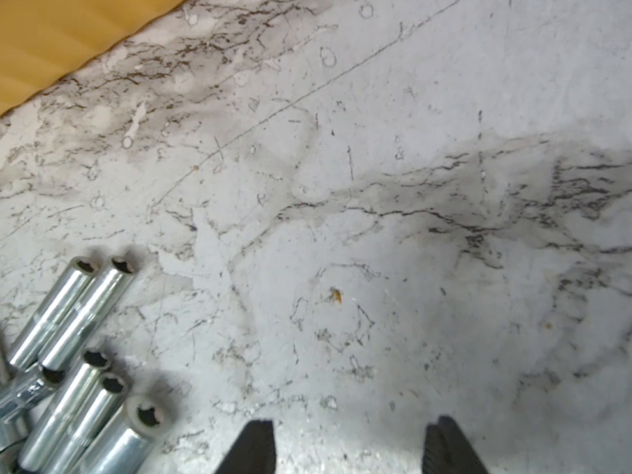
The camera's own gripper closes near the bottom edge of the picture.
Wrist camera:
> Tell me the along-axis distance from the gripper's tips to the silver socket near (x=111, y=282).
About 3.0in
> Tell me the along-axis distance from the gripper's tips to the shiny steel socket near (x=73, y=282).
About 3.1in
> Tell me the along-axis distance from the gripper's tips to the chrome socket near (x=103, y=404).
About 2.0in
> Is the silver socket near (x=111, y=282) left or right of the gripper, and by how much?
Left 3.8in
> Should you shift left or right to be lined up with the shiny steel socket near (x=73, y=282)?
Left
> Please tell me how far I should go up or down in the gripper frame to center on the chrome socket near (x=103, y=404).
Down 1.9in
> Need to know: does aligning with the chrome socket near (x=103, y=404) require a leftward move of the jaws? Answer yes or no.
Yes
